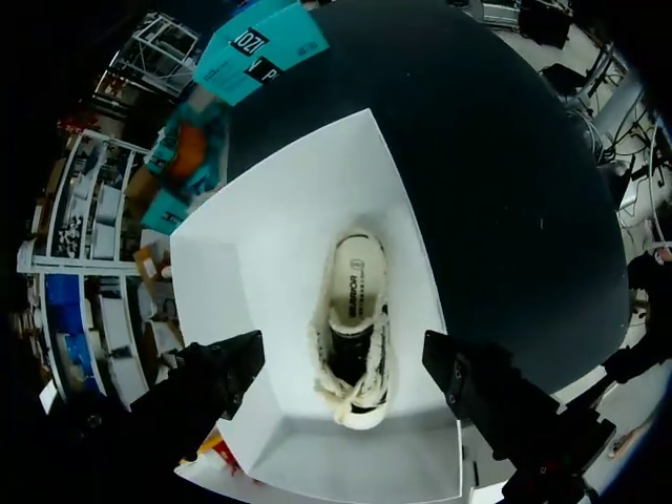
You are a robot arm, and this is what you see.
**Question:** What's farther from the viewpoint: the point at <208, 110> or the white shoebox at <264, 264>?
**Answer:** The point at <208, 110>

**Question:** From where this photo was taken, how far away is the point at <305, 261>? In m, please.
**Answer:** 0.32 meters

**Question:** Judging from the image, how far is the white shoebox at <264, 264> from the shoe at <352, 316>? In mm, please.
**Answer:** 171 millimeters

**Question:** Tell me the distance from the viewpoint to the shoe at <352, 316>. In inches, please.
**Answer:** 10 inches

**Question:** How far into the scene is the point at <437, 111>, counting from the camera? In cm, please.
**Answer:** 25 centimeters

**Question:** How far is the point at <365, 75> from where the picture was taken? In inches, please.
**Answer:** 12 inches

